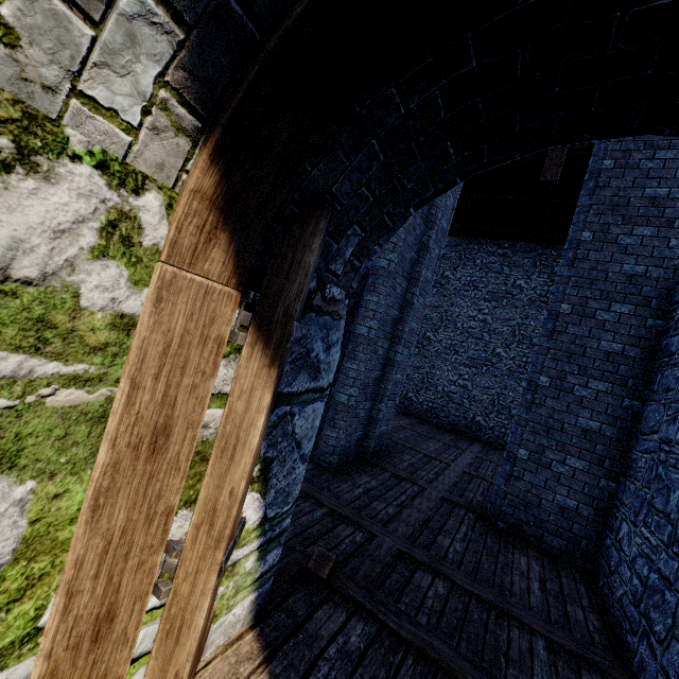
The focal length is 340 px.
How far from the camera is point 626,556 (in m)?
4.80

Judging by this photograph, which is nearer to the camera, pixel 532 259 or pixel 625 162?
pixel 625 162

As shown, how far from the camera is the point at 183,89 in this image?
1.08 m

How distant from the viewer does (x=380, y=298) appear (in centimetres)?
725

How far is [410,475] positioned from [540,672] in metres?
4.71

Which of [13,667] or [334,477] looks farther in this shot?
[334,477]

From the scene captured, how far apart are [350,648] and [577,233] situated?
7820 mm

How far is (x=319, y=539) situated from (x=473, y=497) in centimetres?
507

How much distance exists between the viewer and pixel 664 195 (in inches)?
247

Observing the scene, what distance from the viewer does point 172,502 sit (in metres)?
1.53

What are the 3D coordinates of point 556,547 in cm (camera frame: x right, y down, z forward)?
(399, 384, 625)

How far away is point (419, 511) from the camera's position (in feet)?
20.5

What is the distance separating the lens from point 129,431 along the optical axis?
127cm

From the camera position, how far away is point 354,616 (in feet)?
8.85

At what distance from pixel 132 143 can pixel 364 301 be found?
6338mm

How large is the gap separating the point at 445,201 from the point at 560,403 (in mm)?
5406

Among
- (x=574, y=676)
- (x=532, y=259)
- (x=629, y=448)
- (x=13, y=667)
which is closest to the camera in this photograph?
(x=13, y=667)

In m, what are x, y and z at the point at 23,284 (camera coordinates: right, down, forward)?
(-0.86, -0.15, 0.93)

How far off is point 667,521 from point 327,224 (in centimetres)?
527

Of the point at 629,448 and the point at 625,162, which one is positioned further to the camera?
the point at 625,162

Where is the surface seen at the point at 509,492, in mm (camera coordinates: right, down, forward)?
(3372, 3036, 6723)

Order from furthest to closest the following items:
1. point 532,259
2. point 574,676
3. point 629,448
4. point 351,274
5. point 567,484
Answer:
1. point 532,259
2. point 567,484
3. point 629,448
4. point 574,676
5. point 351,274

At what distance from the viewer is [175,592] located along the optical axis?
1609mm
